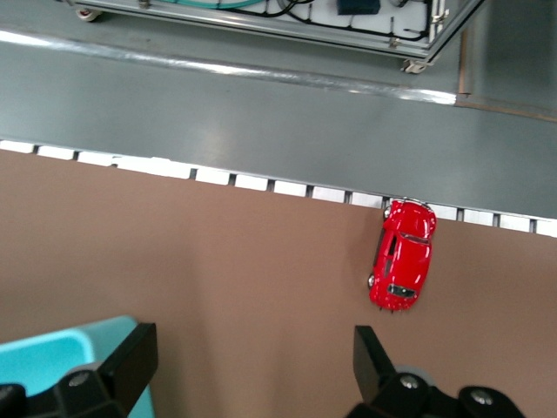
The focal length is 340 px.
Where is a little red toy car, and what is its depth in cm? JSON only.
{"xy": [403, 256], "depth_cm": 30.4}
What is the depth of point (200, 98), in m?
1.12
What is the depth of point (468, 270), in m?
0.34
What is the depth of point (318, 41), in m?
1.06
